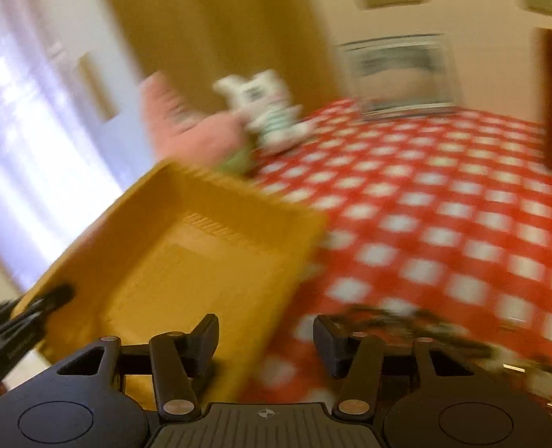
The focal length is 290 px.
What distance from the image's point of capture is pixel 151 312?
0.285 m

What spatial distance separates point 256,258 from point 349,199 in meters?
0.157

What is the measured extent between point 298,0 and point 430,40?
1.129ft

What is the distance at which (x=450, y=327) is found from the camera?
0.703 feet

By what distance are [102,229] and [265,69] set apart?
511 mm

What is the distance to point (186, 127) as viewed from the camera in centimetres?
44.4

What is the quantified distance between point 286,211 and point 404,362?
9.70 inches

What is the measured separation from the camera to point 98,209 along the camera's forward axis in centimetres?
121.4

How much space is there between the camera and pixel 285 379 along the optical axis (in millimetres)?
227

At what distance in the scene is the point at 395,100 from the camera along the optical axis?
54.6 cm

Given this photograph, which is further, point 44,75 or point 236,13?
point 44,75

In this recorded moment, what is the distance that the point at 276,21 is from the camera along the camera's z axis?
587mm

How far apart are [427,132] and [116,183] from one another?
1.244 m

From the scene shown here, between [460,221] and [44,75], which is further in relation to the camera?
[44,75]

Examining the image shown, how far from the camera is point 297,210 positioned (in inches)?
12.22

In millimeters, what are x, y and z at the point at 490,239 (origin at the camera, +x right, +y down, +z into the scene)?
(236, 11, 268)

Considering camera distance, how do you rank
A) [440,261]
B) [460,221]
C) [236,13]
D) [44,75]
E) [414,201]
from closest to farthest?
[440,261] < [460,221] < [414,201] < [236,13] < [44,75]

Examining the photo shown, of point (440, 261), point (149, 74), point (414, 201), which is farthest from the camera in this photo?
point (149, 74)

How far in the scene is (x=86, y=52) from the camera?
22.67 inches

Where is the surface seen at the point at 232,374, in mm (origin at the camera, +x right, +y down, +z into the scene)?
(-30, 106, 192)

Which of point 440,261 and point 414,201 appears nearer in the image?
point 440,261

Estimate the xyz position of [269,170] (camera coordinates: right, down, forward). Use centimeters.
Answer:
(-1.1, -9.8, 54.3)

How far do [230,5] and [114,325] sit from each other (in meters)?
0.622
